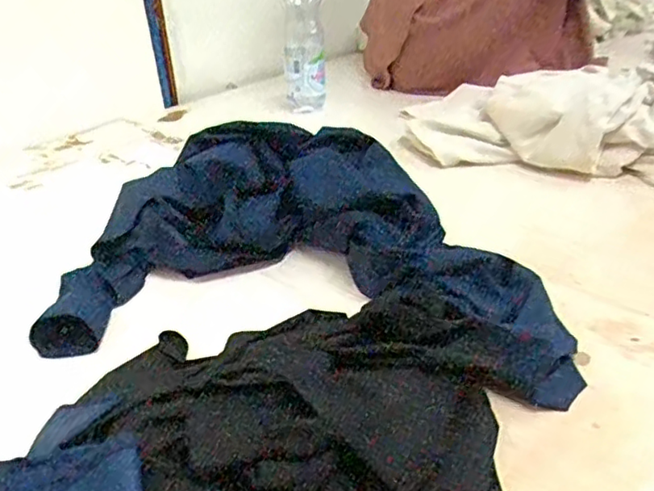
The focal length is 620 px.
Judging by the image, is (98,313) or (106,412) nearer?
(106,412)

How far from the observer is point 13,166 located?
1134mm

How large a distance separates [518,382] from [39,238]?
2.153 feet

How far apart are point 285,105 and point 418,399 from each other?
2.984 feet

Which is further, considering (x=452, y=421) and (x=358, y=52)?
(x=358, y=52)

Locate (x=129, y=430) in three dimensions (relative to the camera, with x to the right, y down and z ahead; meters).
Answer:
(-0.148, 0.138, 0.460)

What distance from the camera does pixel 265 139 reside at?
814 millimetres

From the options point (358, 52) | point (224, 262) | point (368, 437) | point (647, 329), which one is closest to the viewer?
point (368, 437)

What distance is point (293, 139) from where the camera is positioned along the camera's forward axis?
2.630ft

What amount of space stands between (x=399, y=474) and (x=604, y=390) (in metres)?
0.228

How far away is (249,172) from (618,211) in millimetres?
506

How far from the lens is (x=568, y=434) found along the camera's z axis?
1.743 feet

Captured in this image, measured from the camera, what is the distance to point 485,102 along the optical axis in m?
1.084

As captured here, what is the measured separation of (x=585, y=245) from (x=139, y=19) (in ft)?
3.167

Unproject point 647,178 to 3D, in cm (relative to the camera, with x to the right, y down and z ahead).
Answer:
(46.9, -9.8, 93.0)

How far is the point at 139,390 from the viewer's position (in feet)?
1.692

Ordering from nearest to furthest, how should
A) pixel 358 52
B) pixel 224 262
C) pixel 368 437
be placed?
1. pixel 368 437
2. pixel 224 262
3. pixel 358 52

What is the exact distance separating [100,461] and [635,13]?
1747mm

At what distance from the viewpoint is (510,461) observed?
1.638ft

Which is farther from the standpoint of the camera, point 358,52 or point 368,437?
point 358,52

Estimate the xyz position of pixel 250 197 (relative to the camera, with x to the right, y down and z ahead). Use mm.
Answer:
(-99, -62, 800)

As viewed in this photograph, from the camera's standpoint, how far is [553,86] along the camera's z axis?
1018mm

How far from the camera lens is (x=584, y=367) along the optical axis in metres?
0.591
